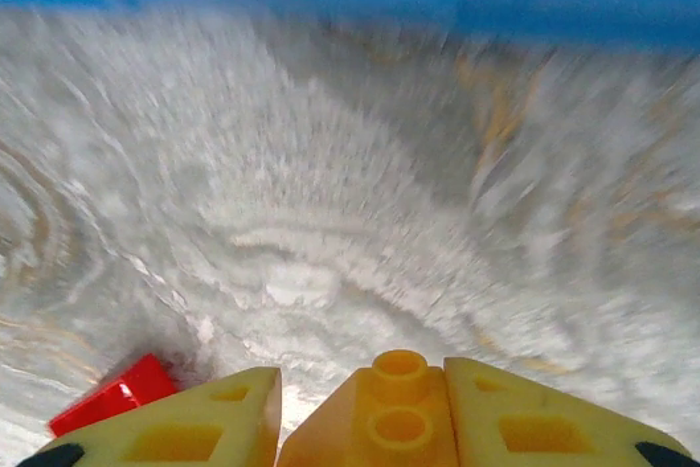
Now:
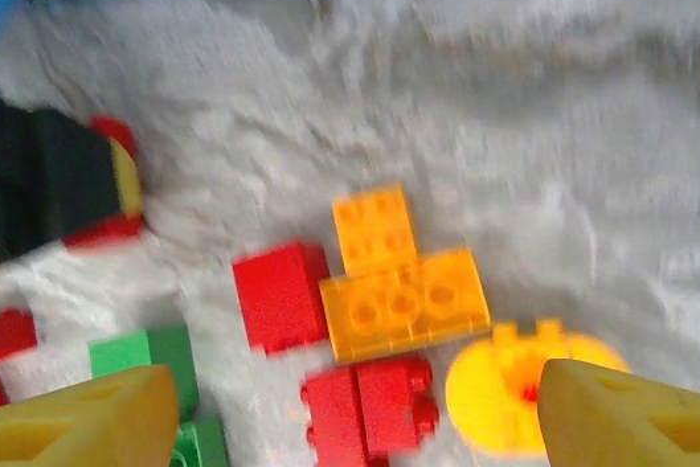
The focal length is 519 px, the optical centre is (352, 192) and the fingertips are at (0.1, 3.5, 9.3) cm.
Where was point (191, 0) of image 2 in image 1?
[260, 64]
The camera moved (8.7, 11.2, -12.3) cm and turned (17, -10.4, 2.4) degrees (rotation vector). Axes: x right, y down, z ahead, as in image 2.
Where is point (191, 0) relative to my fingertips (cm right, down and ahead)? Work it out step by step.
In image 1: (260, 64)
Lens distortion: small
Without the rotation = (260, 64) rotated by (-17, 10.4, -2.4) degrees = (355, 223)
Parallax in y = 223 − 0 = 223 px
Pixels from centre = 223 − 192 = 31 px
Depth = (focal length × move down − pixels from centre × move ahead) / parallax = (519 × 11.2 − 31 × (-12.3)) / 223 = (5812.8 − (-381.3)) / 223 = 6194.1 / 223 = 27.8 cm
Right of the camera = (x − centre x) × depth / focal length = (191 − 352) × 27.8 / 519 = -8.6 cm
Down from the camera = (y − centre y) × depth / focal length = (0 − 192) × 27.8 / 519 = -10.3 cm
From the fingertips = (right, down, depth) − fingertips = (-8.6, -10.3, 27.8) − (0.1, 3.5, 9.3) = (-8.7, -13.8, 18.5) cm
Is that point where the fingertips would close? no
